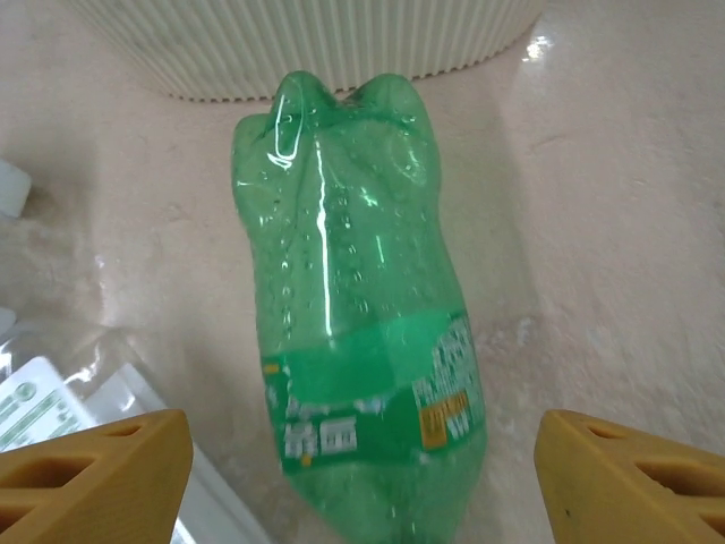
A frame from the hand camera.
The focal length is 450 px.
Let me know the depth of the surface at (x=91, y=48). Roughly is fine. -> 20 centimetres
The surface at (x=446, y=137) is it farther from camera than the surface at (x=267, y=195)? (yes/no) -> yes
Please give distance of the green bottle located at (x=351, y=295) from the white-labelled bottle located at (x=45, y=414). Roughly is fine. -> 9 centimetres
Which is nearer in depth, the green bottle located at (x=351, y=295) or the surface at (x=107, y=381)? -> the green bottle located at (x=351, y=295)
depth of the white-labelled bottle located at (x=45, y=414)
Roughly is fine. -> 12 centimetres
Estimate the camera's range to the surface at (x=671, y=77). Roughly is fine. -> 18 centimetres
